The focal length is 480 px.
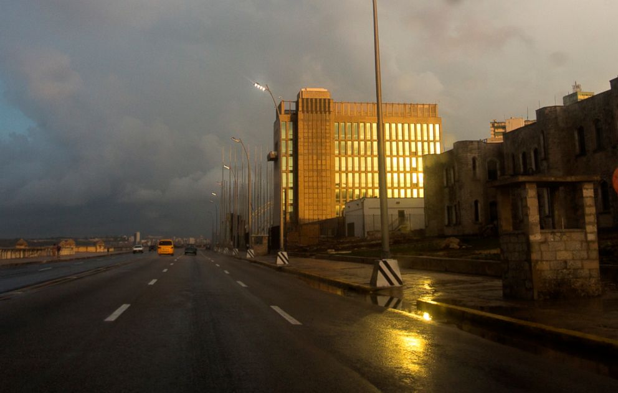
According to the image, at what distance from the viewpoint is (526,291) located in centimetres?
1088

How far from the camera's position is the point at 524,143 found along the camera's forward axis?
129 feet

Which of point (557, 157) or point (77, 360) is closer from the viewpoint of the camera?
point (77, 360)

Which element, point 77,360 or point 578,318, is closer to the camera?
point 77,360

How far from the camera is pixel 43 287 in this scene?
51.8ft

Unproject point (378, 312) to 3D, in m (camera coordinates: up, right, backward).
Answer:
(-2.61, 1.56, -10.73)

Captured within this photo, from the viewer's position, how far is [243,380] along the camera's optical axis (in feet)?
16.8

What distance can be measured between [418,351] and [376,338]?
101cm

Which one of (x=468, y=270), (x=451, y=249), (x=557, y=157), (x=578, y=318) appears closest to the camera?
(x=578, y=318)

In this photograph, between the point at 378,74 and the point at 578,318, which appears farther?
the point at 378,74

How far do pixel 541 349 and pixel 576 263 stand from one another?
196 inches

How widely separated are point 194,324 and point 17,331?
9.36ft

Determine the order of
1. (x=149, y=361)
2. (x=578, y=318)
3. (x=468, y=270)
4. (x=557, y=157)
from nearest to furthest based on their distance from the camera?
(x=149, y=361) < (x=578, y=318) < (x=468, y=270) < (x=557, y=157)

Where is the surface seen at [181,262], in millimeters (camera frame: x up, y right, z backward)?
(-5161, -10003, -37500)

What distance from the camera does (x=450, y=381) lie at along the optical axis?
5.24m

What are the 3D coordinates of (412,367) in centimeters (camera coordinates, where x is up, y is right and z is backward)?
(-208, 125, -580)

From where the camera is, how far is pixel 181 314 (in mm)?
9875

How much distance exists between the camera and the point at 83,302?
11750 mm

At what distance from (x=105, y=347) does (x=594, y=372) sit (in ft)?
20.9

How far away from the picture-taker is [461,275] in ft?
62.0

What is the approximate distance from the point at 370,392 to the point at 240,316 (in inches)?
210

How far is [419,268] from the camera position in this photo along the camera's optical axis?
2312 centimetres

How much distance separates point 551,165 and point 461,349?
106ft
